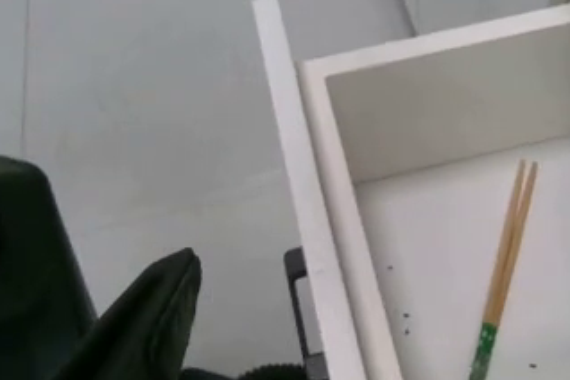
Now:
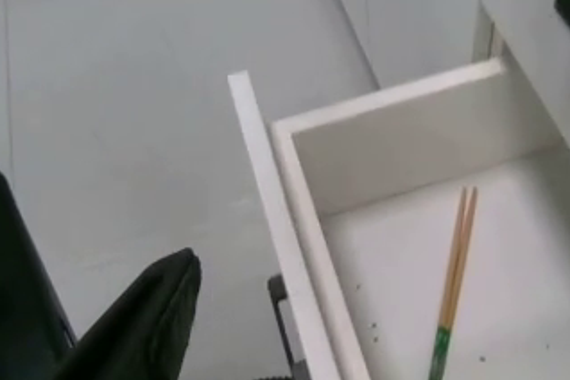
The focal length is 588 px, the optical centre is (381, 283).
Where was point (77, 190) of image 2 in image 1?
[93, 146]
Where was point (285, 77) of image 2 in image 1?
[322, 38]
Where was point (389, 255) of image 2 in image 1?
[429, 234]
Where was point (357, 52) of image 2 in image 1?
[401, 15]
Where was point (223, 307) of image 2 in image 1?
[237, 281]
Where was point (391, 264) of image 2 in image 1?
[431, 245]
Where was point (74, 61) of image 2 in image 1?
[100, 9]
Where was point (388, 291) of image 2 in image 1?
[425, 276]
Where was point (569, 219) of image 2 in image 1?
out of view
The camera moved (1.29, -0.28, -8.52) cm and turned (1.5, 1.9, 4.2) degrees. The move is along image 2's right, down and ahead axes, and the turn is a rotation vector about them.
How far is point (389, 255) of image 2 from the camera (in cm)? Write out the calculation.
Same point in image 1: (429, 234)
Lens distortion: small
With the camera's turn undone = (429, 234) rotated by (-1.5, -1.9, -4.2) degrees = (406, 247)
Parallax in x = 406 − 389 = 17 px
Pixels from centre = 406 − 381 = 25 px
Depth = (focal length × move right − pixels from centre × move ahead) ÷ parallax = (588 × 1.29 − 25 × (-8.52)) ÷ 17 = (758.52 − (-213)) ÷ 17 = 971.52 ÷ 17 = 57.1 cm
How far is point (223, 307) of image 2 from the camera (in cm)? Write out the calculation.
Same point in image 1: (237, 281)
Lens distortion: small
With the camera's turn undone = (237, 281) rotated by (-1.5, -1.9, -4.2) degrees = (217, 308)
Parallax in x = 217 − 223 = -6 px, too small to triangulate
Depth ≈ 103.1 cm
